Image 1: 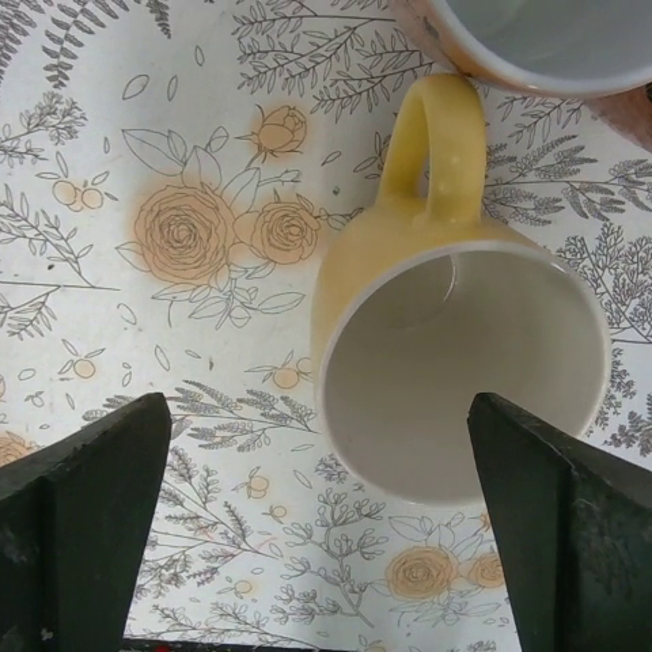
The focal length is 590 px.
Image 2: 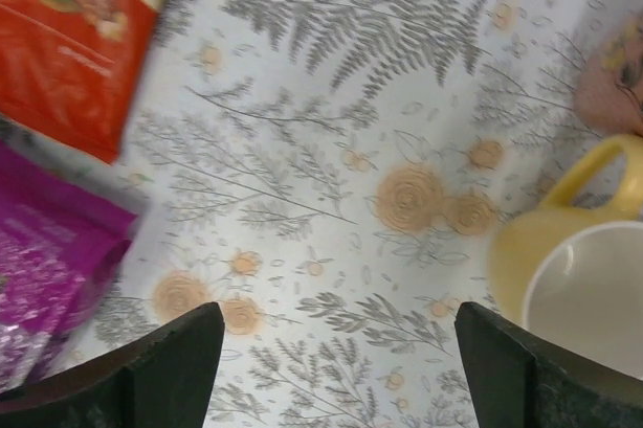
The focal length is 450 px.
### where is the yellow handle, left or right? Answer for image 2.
right

